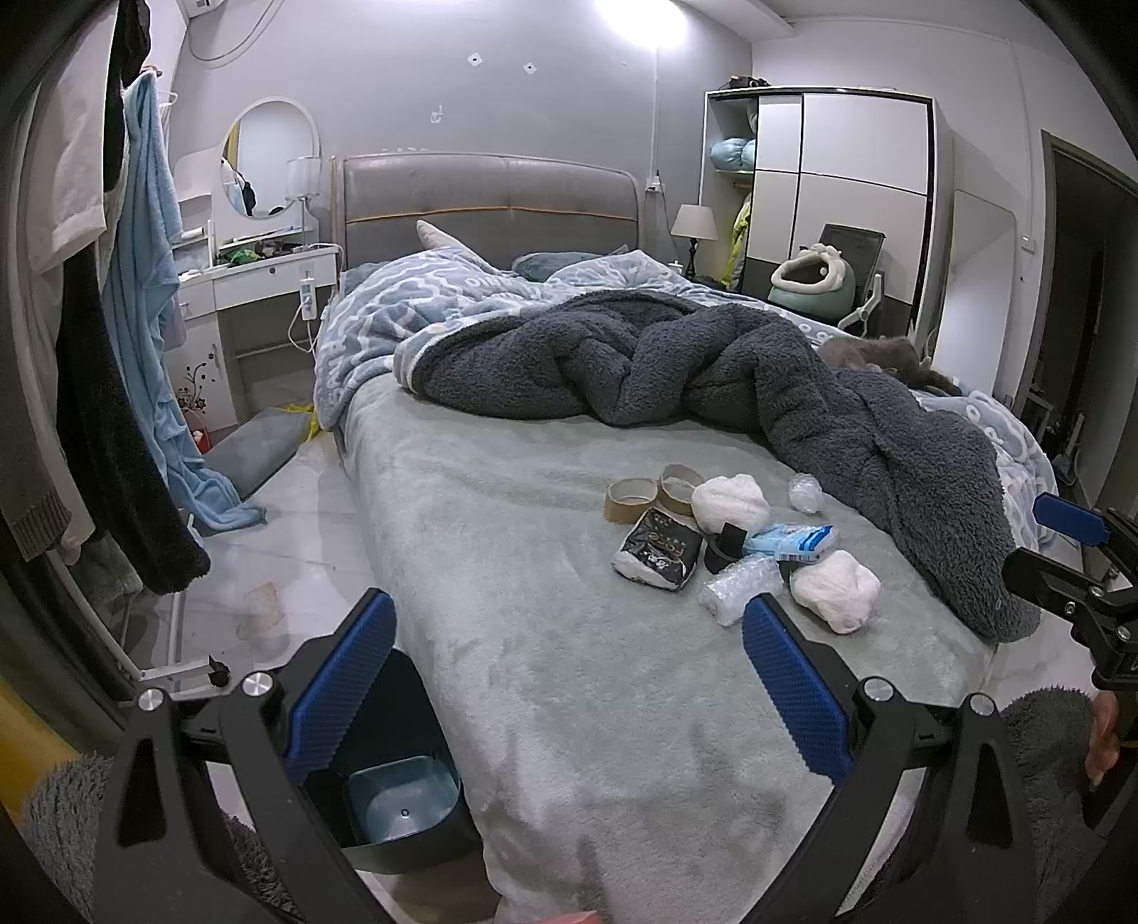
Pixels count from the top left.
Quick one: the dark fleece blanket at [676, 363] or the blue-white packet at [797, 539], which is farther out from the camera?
The dark fleece blanket
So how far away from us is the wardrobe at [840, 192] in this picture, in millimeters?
1578 mm
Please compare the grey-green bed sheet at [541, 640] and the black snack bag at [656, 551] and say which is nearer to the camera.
The grey-green bed sheet
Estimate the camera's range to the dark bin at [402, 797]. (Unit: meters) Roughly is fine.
0.47 m
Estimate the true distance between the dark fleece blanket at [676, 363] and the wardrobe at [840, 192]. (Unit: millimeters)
2105 mm
